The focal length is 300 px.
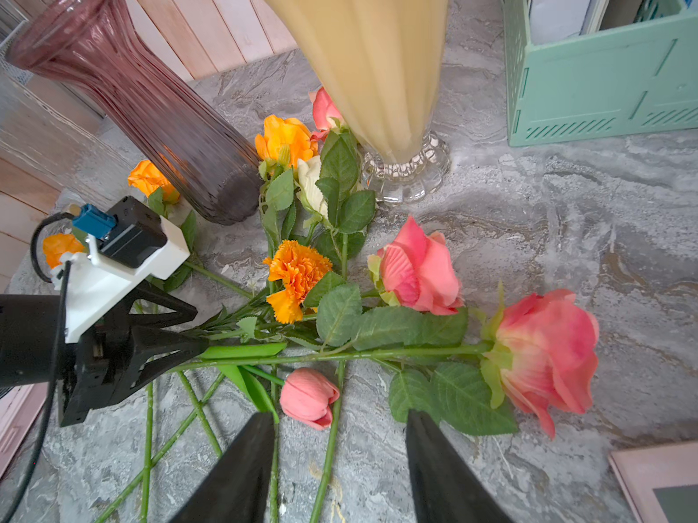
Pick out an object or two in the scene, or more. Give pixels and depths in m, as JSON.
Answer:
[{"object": "pink tulip", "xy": [309, 398], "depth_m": 0.230}, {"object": "large pink rose", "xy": [546, 354], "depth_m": 0.157}, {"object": "orange marigold", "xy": [297, 276], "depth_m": 0.242}]

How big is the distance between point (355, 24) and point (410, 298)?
15.4cm

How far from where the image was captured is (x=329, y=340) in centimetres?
21.2

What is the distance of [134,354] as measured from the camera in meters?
0.21

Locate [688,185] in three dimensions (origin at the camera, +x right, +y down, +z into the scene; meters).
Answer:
(0.254, -0.053, 0.227)

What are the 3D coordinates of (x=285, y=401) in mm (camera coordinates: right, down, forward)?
(-50, 103, 234)

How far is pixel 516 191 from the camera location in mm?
270

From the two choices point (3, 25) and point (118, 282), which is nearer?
point (118, 282)

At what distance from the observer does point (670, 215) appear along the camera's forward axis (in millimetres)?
224

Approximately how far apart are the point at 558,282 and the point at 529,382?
10.4cm

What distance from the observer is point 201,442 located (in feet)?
0.91

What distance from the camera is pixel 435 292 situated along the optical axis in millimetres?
206

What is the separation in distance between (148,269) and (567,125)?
0.35m

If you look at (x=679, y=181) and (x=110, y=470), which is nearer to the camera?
(x=679, y=181)

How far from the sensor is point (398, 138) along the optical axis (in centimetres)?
24.5

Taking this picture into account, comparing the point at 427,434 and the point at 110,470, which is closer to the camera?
the point at 427,434

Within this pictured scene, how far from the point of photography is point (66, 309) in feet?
0.62

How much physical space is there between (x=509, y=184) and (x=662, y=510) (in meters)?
0.22
